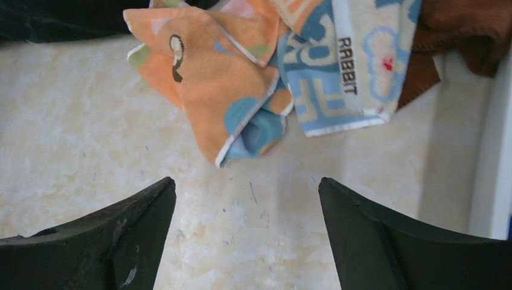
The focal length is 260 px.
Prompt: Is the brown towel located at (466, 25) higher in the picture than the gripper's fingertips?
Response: yes

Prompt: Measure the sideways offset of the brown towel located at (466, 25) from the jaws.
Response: right by 16.0 cm

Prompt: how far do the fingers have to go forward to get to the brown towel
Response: 11.1 cm

